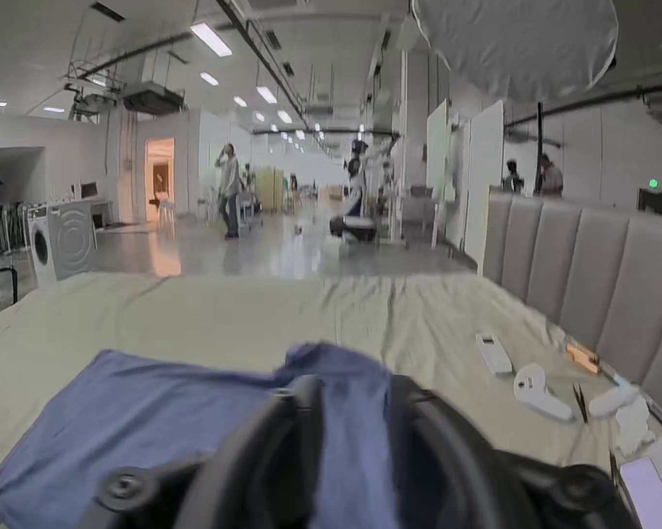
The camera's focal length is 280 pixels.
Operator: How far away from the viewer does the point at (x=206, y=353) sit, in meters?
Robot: about 0.544 meters
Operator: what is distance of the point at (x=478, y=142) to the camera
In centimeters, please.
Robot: about 264.2 centimeters
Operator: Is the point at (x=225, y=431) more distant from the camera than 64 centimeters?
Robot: nope
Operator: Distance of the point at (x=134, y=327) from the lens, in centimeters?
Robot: about 61.5 centimeters
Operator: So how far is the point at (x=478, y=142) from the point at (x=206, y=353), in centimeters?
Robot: about 326.4 centimeters
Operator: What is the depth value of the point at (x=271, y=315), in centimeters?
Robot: about 73.3 centimeters
